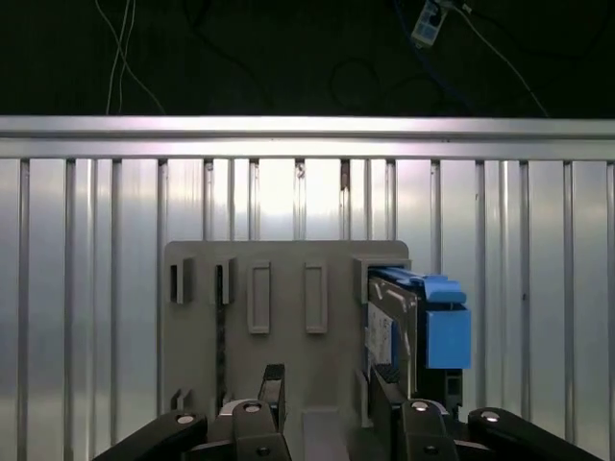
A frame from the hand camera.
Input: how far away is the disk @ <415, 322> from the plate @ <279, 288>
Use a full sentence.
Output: The straight-line distance between the plate @ <279, 288> and the disk @ <415, 322> is 16.0 cm.
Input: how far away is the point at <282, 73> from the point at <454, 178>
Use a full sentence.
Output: The straight-line distance between the point at <454, 178> and the point at <282, 73> is 95.7 cm.
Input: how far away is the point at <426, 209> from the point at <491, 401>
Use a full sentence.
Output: The straight-line distance between the point at <491, 401> and the point at <426, 209> is 17.7 cm.
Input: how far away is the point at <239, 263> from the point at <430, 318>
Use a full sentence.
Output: The straight-line distance between the point at <430, 318> and the point at <239, 263> is 18.7 cm.
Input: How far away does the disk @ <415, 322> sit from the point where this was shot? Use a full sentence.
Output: The disk @ <415, 322> appears at a camera distance of 17.7 cm.
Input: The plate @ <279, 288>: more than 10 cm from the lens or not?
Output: yes
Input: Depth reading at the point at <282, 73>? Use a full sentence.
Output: The distance between the lens and the point at <282, 73> is 115.9 cm.
